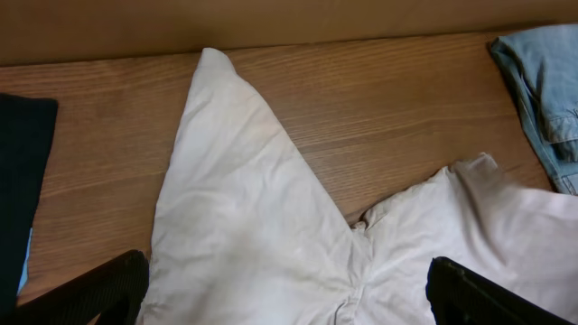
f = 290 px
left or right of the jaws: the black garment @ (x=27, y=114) left
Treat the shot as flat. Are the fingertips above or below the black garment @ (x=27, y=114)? below
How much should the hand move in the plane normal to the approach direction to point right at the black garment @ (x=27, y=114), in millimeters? left 312 millimeters, then down 28 millimeters
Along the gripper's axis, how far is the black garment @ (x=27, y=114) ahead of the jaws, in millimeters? 264 millimeters
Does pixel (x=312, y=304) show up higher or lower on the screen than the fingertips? lower
